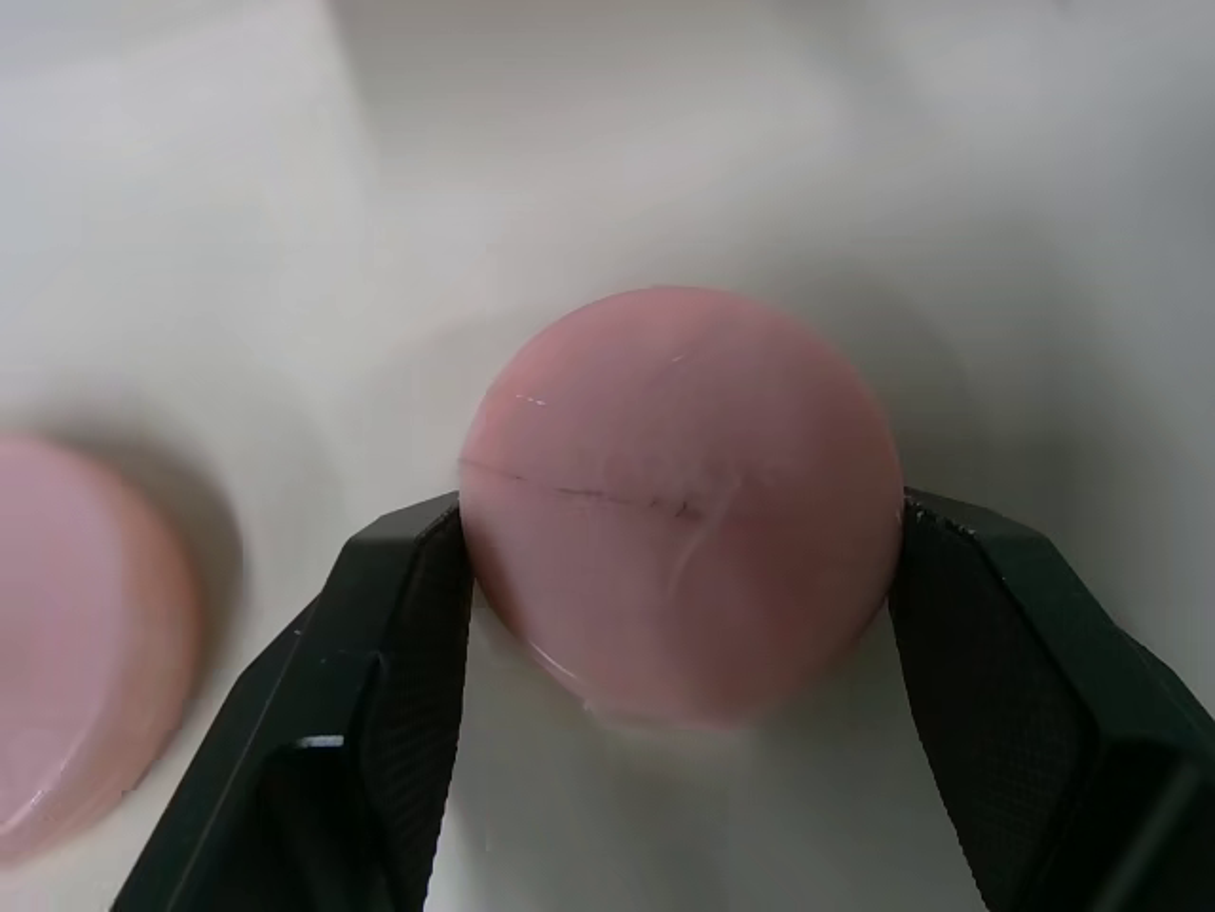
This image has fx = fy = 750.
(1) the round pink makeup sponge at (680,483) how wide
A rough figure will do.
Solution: It measures about 5 centimetres.
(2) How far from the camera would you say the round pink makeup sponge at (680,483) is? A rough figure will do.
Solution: Around 8 centimetres.
